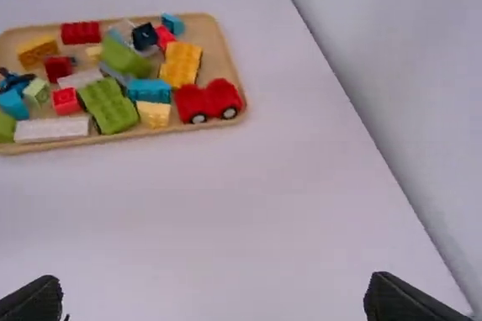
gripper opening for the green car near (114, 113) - 5.2 cm
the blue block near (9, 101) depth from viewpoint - 44.8 cm
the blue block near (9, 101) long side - 4.6 cm
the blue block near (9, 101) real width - 2.9 cm
